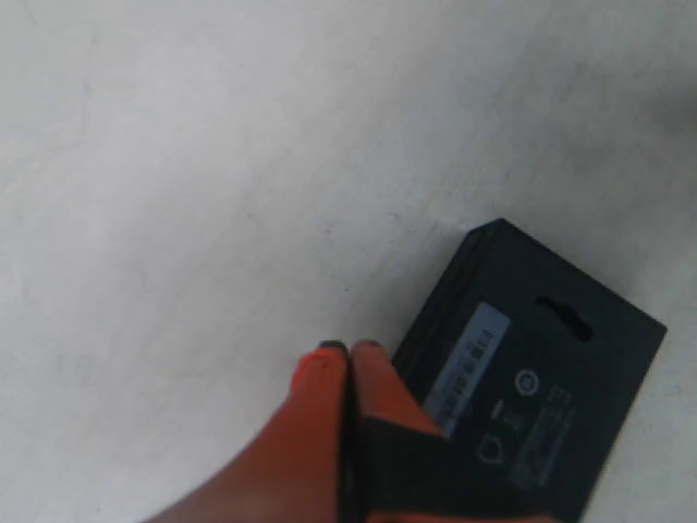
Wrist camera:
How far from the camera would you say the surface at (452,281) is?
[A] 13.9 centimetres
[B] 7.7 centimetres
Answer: A
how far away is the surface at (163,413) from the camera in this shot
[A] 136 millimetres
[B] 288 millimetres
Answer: A
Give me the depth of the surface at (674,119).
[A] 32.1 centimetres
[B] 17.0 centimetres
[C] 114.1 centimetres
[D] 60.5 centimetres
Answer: B
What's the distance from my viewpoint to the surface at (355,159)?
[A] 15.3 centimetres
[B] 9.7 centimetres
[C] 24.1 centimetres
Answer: A
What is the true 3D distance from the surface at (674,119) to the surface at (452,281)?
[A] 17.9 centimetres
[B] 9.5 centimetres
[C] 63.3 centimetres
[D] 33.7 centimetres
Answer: B
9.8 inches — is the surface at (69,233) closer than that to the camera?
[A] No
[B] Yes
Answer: B
